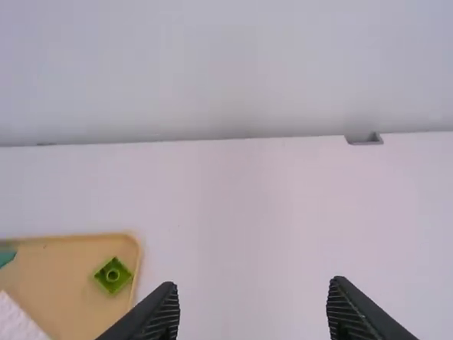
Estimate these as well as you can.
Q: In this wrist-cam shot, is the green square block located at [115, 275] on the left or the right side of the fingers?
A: Left, I think.
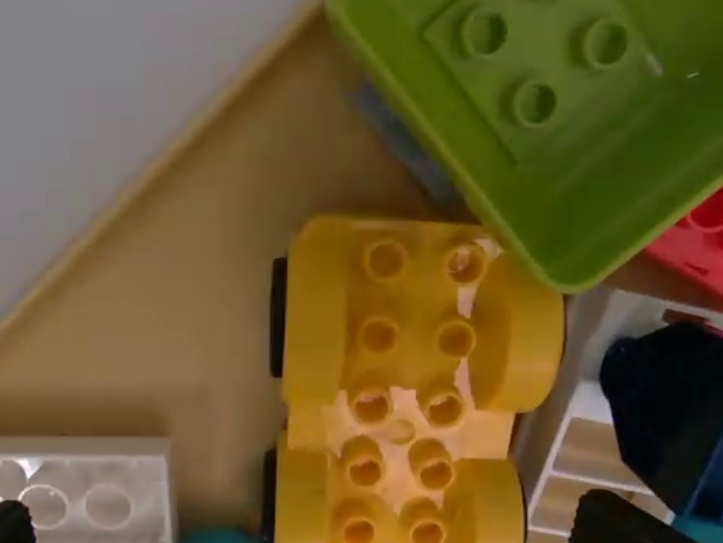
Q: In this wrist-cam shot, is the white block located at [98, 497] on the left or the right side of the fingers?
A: Left, I think.
